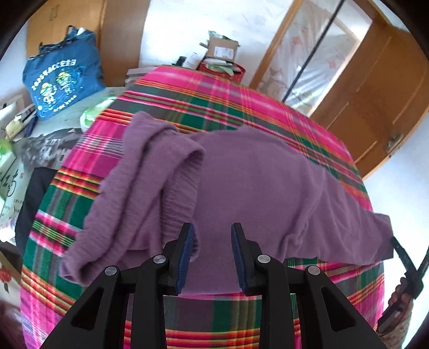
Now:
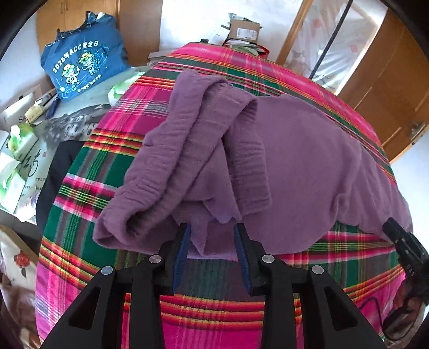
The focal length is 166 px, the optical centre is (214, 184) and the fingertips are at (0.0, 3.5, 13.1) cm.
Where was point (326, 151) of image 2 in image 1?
[281, 188]
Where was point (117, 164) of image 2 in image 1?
[79, 206]
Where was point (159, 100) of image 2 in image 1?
[119, 138]
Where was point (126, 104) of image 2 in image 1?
[89, 141]
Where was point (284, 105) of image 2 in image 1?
[242, 139]
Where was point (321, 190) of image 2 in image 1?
[269, 231]
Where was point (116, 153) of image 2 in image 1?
[78, 194]
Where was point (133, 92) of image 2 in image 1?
[96, 128]
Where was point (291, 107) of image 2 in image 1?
[249, 140]
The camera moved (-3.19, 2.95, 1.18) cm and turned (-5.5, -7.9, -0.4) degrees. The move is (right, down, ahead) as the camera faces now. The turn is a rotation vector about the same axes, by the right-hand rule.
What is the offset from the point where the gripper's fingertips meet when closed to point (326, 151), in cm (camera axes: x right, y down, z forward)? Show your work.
In image 1: (281, 188)
Lens distortion: too large to triangulate
Estimated depth ≈ 18.1 cm
Right of the camera ≈ 15.0 cm
Down from the camera ≈ -4.4 cm
Offset = (right, down, depth) − fingertips = (15.0, -4.4, 18.1) − (0.0, 3.5, 13.1) = (15.0, -7.9, 5.0) cm
Between the fingers? no
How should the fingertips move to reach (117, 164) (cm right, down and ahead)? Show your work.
In image 1: (79, 206)
Lens distortion: too large to triangulate
Estimated depth ≈ 14.8 cm
Right of the camera ≈ -9.9 cm
Down from the camera ≈ -2.0 cm
Offset = (right, down, depth) − fingertips = (-9.9, -2.0, 14.8) − (0.0, 3.5, 13.1) = (-9.9, -5.5, 1.7) cm
Between the fingers? no
